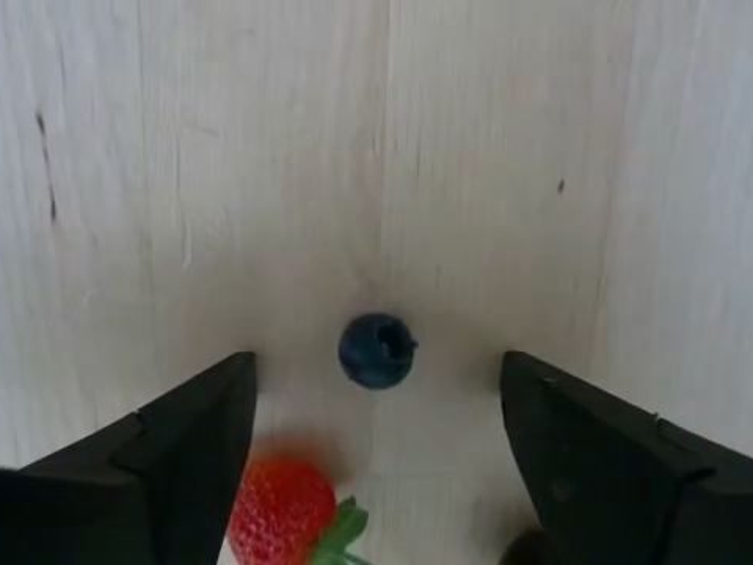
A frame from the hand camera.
[INFO] jaw alignment to the dark berry: 2 millimeters to the left, 10 millimeters up
[INFO] the strawberry vertical displacement from gripper boresight, wrist camera: 22 millimeters down
[INFO] the strawberry offset from gripper (L/R): 21 millimeters to the left
